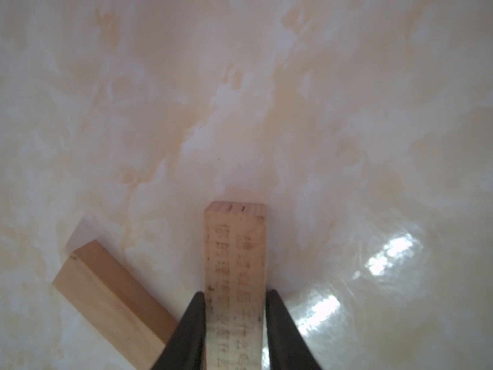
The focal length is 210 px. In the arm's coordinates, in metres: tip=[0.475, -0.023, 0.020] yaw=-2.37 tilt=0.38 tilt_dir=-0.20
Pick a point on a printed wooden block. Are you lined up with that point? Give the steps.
Printed wooden block: at (235, 243)
Going straight down, the gripper lands at: (233, 303)
Gap right in the image ≈ 0.003 m
Gap up in the image ≈ 0.032 m
Image right, in the arm's axes = (cos(yaw), sin(yaw)) = (cos(-2.37), sin(-2.37)) = (-0.717, -0.697)
Image up, in the arm's axes = (-sin(yaw), cos(yaw)) = (0.697, -0.717)
Move = gap right * image right + gap up * image up = 0.003 * (-0.717, -0.697) + 0.032 * (0.697, -0.717) = (0.020, -0.025) m
Goal = tip + move = (0.475, -0.023) + (0.020, -0.025) = (0.495, -0.048) m
Length of the move = sqrt(0.020^2 + (-0.025)^2) = 0.032 m
Lined up (within 0.02 m)? 0.032 >= 0.02, so no
